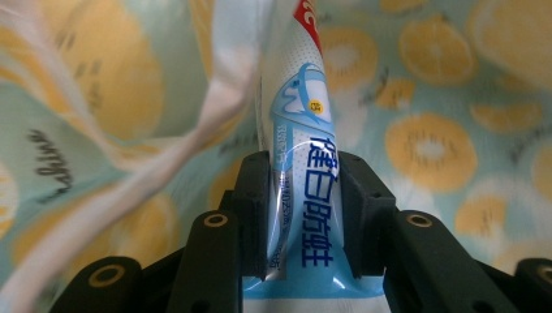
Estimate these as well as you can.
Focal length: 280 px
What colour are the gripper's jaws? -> Black
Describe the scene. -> A black gripper is around a blue and white tube with Chinese characters and a bit of red at the top. Behind it is a pale blue-green surface printed with yellow-orange fruit slices, and a blurry pale strap-like strip crosses the left side.
From where this photo was taken, how far away is pixel (473, 127)? [cm] Digits only. -> 15.3
Which has the larger distance to the camera, pixel (111, 200) or the blue-and-white toothpaste tube @ (302, 163)? -> pixel (111, 200)
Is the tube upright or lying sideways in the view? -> Upright in the view
Taking depth into account, what's the distance between pixel (111, 200) and the blue-and-white toothpaste tube @ (302, 163)? [cm] Digits only. -> 10.0
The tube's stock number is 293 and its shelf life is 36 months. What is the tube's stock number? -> The tube's stock number is 293.
